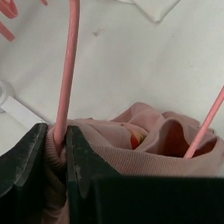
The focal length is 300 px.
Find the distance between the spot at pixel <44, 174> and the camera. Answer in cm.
~11.7 cm
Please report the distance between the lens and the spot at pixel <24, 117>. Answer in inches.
~20.9 in
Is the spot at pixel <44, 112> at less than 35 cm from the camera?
no
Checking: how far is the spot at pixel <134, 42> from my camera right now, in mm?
~527 mm
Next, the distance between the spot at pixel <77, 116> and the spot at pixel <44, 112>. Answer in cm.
~6.6 cm
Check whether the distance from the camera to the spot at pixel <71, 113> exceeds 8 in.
yes
